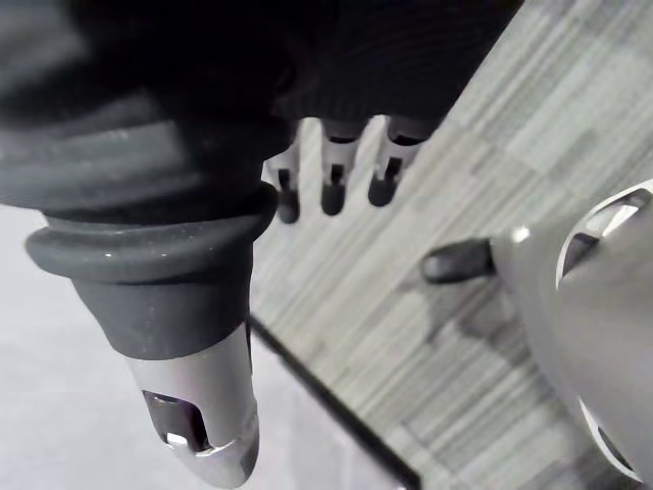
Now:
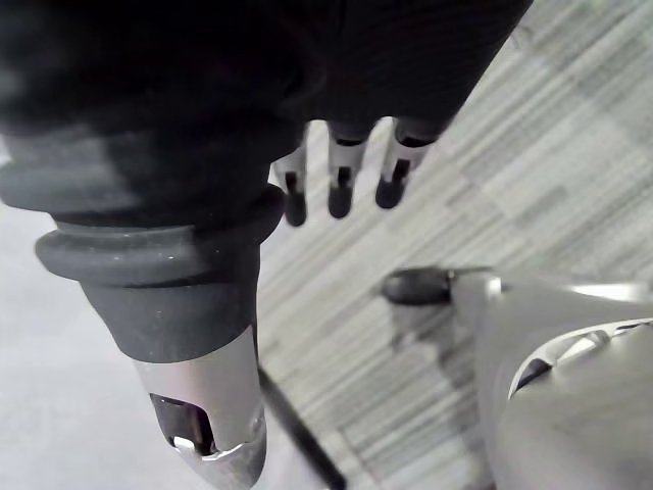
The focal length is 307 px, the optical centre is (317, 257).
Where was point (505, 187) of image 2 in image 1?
[531, 142]
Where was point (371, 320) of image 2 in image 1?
[415, 305]
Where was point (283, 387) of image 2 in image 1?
[336, 389]
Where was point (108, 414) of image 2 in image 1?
hidden
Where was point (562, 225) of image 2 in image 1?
[601, 168]
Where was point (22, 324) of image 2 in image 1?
[84, 354]
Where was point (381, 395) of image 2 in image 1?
[440, 382]
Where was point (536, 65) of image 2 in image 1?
[535, 16]
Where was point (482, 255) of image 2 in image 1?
[520, 217]
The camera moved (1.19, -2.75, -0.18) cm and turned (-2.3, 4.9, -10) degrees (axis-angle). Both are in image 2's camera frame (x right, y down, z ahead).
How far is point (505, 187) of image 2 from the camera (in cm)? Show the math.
Same point in image 1: (531, 142)
Lens distortion: small
With the camera's turn undone = (531, 142) rotated by (2.3, -4.9, 10) degrees = (513, 170)
Disparity in y = 170 - 187 = -17 px
Pixels from centre = 170 - 257 = -87 px
Depth = (focal length * move down - pixels from centre * move ahead) / disparity = (307 * (-2.75) - (-87) * (-0.18)) / (-17) = (-844.25 - 15.66) / (-17) = -859.91 / (-17) = 50.6 cm
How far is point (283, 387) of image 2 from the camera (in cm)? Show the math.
Same point in image 1: (336, 389)
Lens distortion: small
With the camera's turn undone = (336, 389) rotated by (2.3, -4.9, 10) degrees = (288, 374)
Disparity in y = 374 - 387 = -13 px
Pixels from centre = 374 - 257 = 117 px
Depth = (focal length * move down - pixels from centre * move ahead) / disparity = (307 * (-2.75) - 117 * (-0.18)) / (-13) = (-844.25 - (-21.06)) / (-13) = -823.19 / (-13) = 63.3 cm
